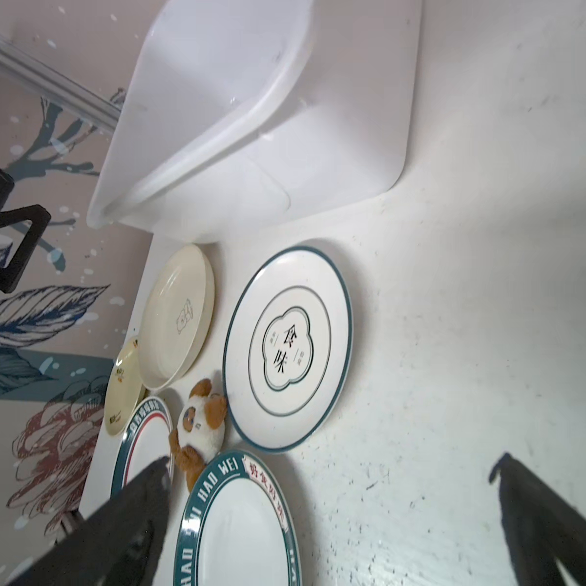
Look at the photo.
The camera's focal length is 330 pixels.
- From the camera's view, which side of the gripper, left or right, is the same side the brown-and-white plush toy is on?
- Left.
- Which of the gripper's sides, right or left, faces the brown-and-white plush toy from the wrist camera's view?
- Left.
